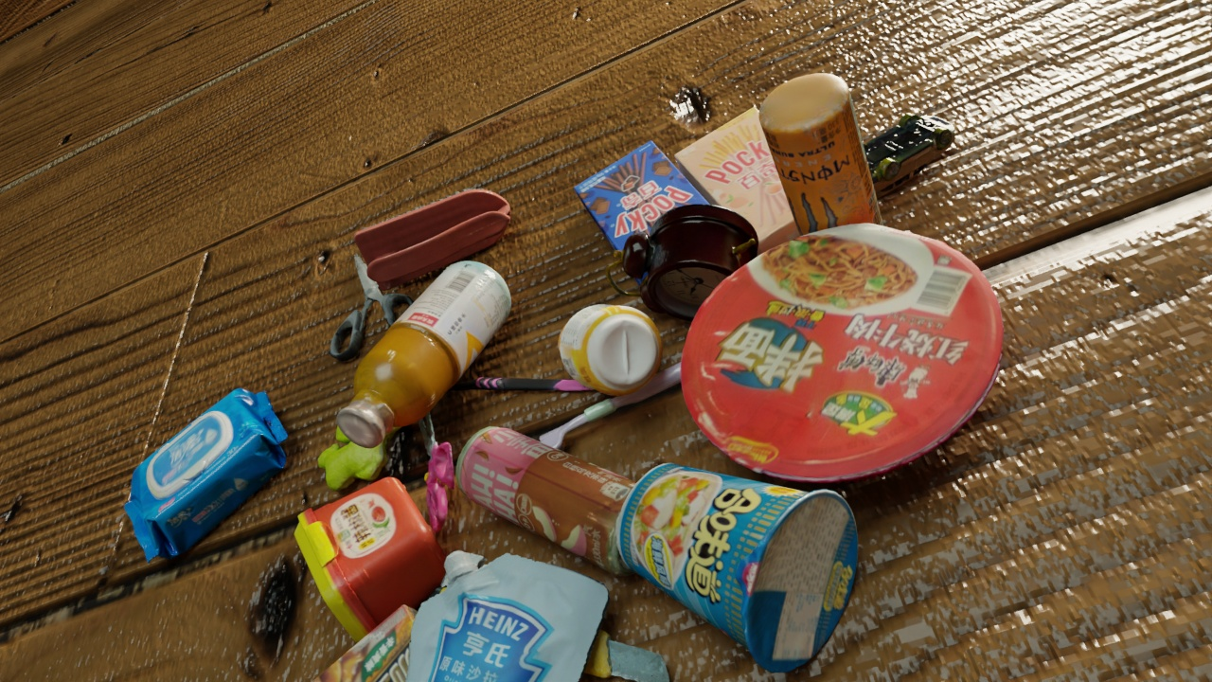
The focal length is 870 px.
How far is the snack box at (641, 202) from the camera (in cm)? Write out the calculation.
Edge pixels: (595, 221), (681, 170)
Actual size ≈ 8.6 cm
Size in the image = √((681 − 595)² + (221 − 170)²) = 100 px
Distance from the camera = focal length × actual size / size in the image = 870 × 8.6 / 100 = 74.8 cm
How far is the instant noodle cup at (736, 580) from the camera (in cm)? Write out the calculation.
Edge pixels: (643, 475), (839, 620)
Actual size ≈ 13.7 cm
Size in the image = √((839 − 643)² + (620 − 475)²) = 244 px
Distance from the camera = focal length × actual size / size in the image = 870 × 13.7 / 244 = 48.8 cm
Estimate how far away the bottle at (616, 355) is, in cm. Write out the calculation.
Edge pixels: (558, 347), (662, 347)
Actual size ≈ 7.6 cm
Size in the image = 662 − 558 = 104 px
Distance from the camera = focal length × actual size / size in the image = 870 × 7.6 / 104 = 63.6 cm
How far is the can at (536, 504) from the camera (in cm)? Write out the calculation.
Edge pixels: (468, 441), (627, 571)
Actual size ≈ 13.7 cm
Size in the image = √((627 − 468)² + (571 − 441)²) = 205 px
Distance from the camera = focal length × actual size / size in the image = 870 × 13.7 / 205 = 58.1 cm
